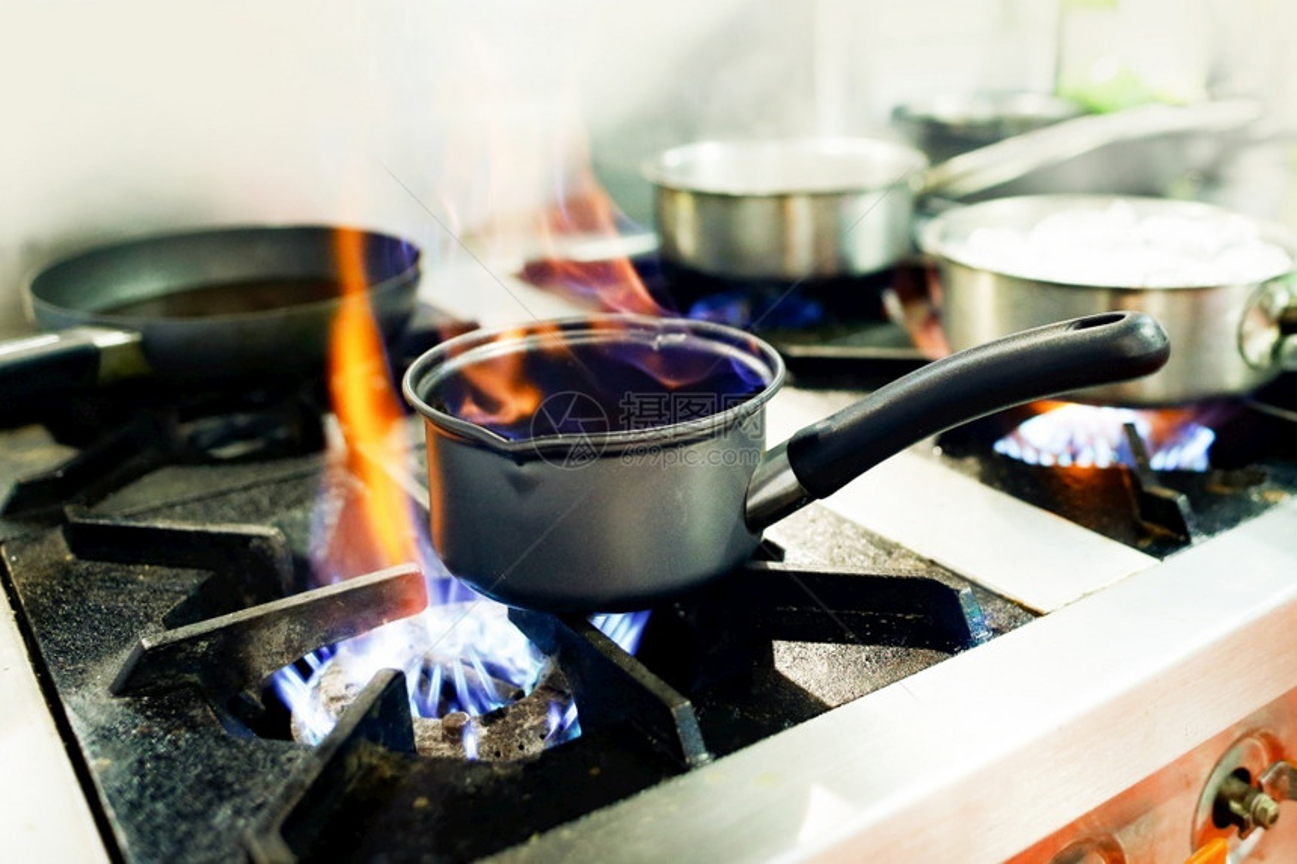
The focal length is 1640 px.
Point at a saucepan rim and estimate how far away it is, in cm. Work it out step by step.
Position in the image: (591, 335)
Edge pixels: (401, 383), (784, 371)
Span in the image = √((784 − 401)² + (383 − 371)²) = 383 px
True span ≈ 16.4 cm
Distance = focal length × true span / span in the image = 1640 × 16.4 / 383 = 70.2 cm
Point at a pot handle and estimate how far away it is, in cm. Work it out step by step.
Position in the image: (950, 403)
Edge pixels: (748, 487), (1155, 321)
Span in the image = √((1155 − 748)² + (487 − 321)²) = 440 px
True span ≈ 16.4 cm
Distance = focal length × true span / span in the image = 1640 × 16.4 / 440 = 61.1 cm
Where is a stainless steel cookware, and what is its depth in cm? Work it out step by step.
Position in the image: (857, 192)
Edge pixels: (658, 228), (1255, 110)
Span in the image = √((1255 − 658)² + (228 − 110)²) = 609 px
True span ≈ 37.3 cm
Distance = focal length × true span / span in the image = 1640 × 37.3 / 609 = 100.4 cm
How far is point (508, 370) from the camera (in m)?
0.728
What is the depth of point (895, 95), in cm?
127.4
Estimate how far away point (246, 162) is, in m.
1.035
